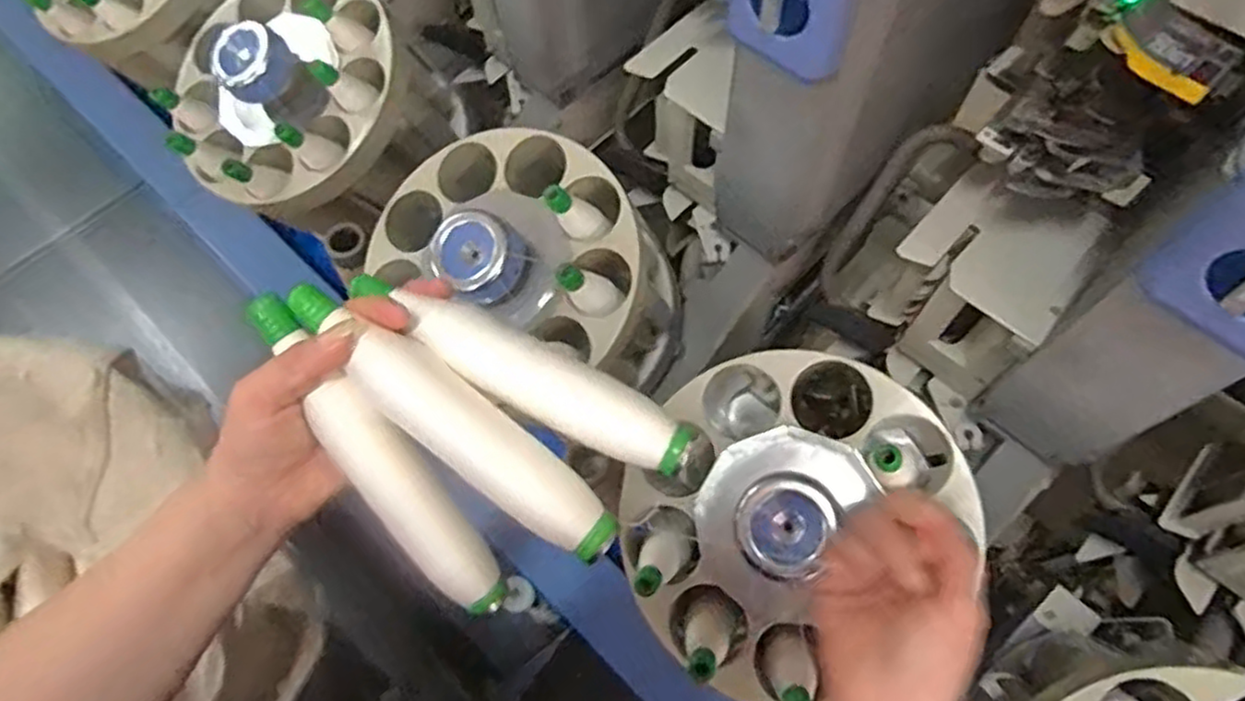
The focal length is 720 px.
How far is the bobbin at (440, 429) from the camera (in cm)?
36.8
